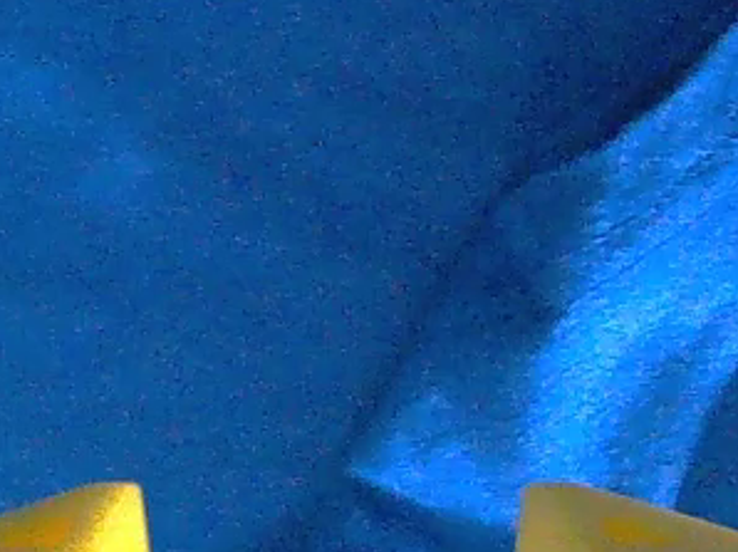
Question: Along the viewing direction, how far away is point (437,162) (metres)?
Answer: Estimated at 0.157 meters.

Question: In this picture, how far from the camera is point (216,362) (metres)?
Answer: It's roughly 0.183 meters from the lens.

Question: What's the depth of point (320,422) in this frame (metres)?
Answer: About 0.181 meters.

